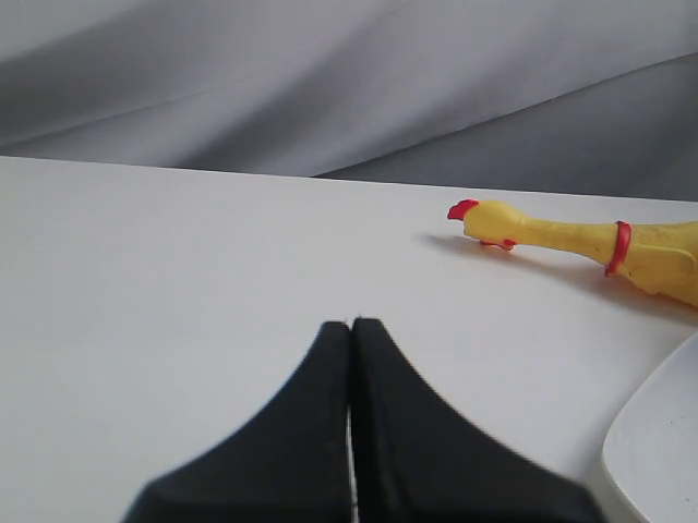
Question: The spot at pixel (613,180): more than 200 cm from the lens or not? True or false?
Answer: false

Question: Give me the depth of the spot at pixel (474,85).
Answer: 95.8 cm

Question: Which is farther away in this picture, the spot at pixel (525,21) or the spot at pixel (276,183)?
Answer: the spot at pixel (525,21)

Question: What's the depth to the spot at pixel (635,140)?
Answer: 102.8 cm

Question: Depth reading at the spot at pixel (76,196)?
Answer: 61.6 cm

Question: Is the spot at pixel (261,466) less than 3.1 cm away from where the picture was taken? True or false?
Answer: false

